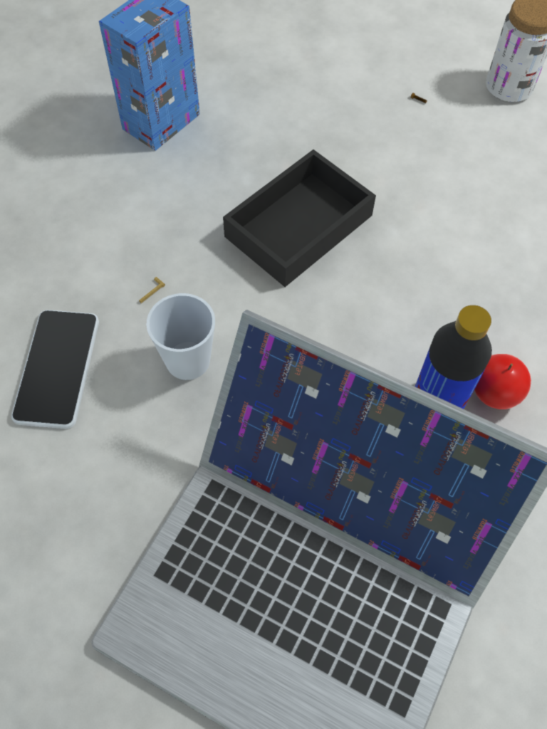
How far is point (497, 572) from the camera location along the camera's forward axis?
29.50 inches

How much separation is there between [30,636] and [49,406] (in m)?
0.237

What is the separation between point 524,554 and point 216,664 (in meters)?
0.319

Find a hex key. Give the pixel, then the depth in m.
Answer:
[153,290], 0.899 m

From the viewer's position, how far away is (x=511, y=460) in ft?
2.118

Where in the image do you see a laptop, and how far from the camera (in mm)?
[323,544], 748 mm

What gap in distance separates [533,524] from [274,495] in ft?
0.870

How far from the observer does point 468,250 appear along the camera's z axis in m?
0.937

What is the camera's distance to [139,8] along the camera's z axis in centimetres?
89.3

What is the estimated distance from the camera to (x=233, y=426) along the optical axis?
748mm

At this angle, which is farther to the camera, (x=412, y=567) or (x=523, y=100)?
(x=523, y=100)

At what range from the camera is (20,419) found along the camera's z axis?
2.670 feet

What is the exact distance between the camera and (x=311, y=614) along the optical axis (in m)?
0.717

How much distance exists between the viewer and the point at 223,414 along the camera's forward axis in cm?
74.8

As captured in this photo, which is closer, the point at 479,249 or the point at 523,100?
the point at 479,249

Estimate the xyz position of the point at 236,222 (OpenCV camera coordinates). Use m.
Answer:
(-0.045, -0.169, 0.907)

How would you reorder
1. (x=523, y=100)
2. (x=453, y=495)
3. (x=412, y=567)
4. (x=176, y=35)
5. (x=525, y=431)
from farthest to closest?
(x=523, y=100)
(x=176, y=35)
(x=525, y=431)
(x=412, y=567)
(x=453, y=495)

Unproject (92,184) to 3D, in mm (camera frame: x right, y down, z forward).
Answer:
(-234, -232, 983)

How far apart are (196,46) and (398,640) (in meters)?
0.856
